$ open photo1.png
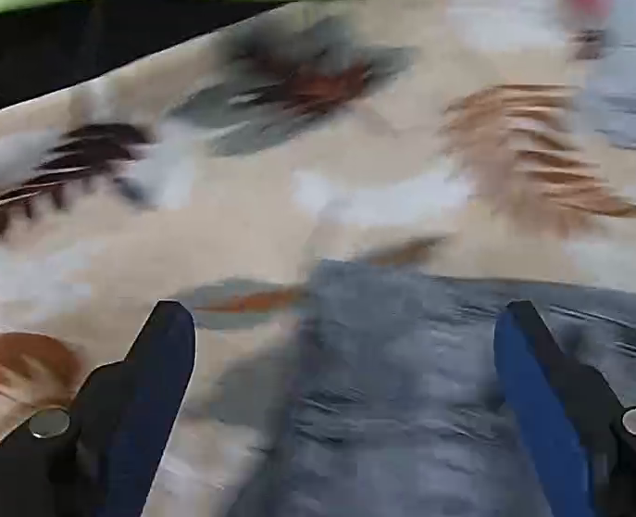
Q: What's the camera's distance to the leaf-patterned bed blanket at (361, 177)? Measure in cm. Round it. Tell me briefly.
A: 33 centimetres from the camera.
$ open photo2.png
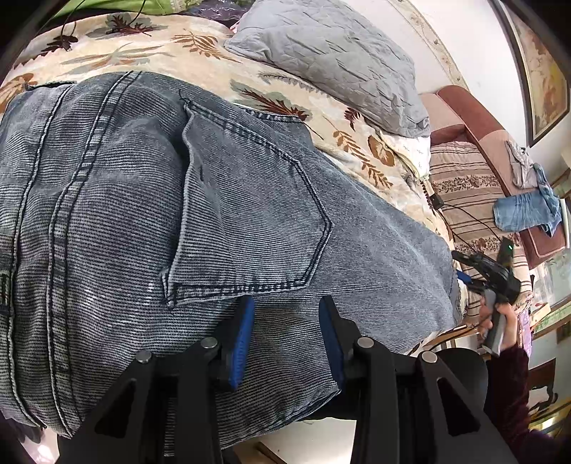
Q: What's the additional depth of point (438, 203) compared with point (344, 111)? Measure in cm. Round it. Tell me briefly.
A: I'd say 11 centimetres.
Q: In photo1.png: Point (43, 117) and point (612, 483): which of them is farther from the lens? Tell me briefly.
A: That's point (43, 117).
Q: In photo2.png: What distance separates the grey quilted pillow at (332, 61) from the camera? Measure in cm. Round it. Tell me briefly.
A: 36 centimetres from the camera.
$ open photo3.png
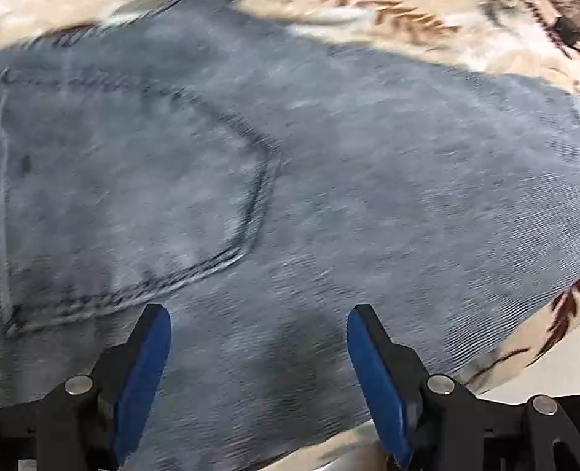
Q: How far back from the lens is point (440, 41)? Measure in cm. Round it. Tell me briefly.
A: Estimated at 30 centimetres.
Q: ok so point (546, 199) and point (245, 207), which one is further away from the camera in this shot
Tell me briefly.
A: Point (546, 199) is further away.
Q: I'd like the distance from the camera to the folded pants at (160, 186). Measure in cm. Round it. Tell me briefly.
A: About 15 centimetres from the camera.
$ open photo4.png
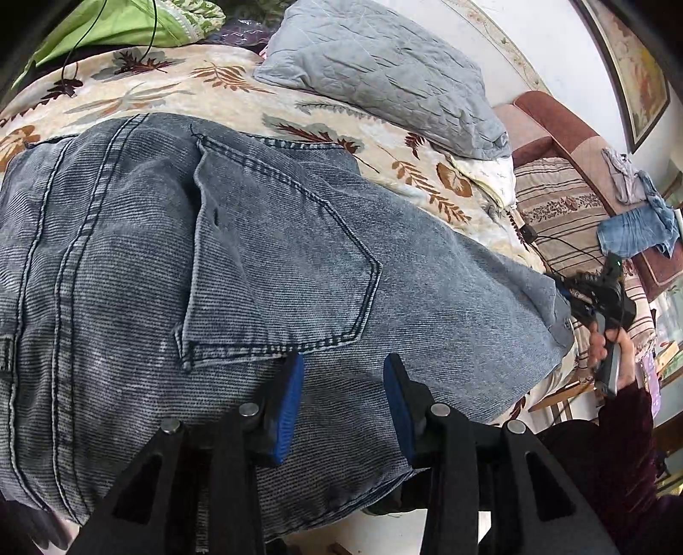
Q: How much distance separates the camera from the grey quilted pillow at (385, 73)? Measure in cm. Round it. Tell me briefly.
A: Looks like 37 centimetres.
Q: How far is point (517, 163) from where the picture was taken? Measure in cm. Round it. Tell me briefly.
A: Roughly 71 centimetres.
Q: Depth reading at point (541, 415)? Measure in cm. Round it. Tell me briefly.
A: 82 centimetres, roughly.
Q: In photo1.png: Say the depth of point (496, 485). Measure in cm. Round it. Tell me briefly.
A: Around 23 centimetres.
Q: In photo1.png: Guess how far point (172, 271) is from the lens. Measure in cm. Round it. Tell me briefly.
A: 30 centimetres, roughly.
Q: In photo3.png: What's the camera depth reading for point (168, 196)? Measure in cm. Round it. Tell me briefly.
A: It's roughly 15 centimetres from the lens.
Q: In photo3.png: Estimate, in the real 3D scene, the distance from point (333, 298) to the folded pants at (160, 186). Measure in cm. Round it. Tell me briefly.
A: ~8 centimetres
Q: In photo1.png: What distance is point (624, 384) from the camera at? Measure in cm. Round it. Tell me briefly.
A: It's 26 centimetres away.
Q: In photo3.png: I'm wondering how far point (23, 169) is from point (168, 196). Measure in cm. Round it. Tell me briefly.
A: Estimated: 6 centimetres.
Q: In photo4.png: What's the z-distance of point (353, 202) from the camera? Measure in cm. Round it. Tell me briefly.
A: The camera is 18 centimetres from point (353, 202).
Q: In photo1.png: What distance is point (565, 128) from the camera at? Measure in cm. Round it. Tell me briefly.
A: Somewhere near 37 centimetres.
